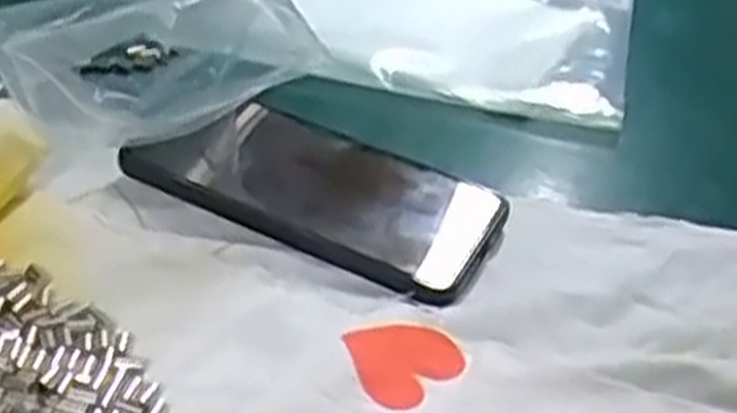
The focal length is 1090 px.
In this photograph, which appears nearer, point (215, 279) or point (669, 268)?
point (215, 279)

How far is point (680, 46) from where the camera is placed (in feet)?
2.16

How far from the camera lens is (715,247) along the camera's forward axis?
0.49 metres

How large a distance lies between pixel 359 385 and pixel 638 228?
0.554 ft

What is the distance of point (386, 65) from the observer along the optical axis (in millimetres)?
594

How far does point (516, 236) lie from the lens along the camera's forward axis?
0.48 m

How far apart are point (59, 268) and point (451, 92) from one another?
24.7 cm

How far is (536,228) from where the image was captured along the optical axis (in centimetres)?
48.9

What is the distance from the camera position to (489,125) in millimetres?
576

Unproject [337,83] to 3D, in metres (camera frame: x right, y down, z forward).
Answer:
(-0.017, -0.066, 0.586)

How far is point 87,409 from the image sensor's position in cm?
36.8

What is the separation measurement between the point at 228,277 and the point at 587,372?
0.467 feet

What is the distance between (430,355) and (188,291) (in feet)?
0.32

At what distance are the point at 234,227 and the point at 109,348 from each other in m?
0.09

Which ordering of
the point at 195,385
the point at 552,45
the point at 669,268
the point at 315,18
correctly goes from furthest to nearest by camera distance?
the point at 315,18, the point at 552,45, the point at 669,268, the point at 195,385

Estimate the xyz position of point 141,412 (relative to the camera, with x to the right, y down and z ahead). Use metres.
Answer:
(-0.078, 0.070, 0.371)

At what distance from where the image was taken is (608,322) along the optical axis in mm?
441

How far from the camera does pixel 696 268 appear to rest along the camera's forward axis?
1.586 ft

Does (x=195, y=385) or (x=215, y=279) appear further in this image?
(x=215, y=279)

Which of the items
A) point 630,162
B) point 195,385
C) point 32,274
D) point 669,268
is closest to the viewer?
point 195,385

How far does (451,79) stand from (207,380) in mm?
269

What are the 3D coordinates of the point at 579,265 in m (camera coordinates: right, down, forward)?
(0.089, 0.025, 0.468)

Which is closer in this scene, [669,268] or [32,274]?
[32,274]
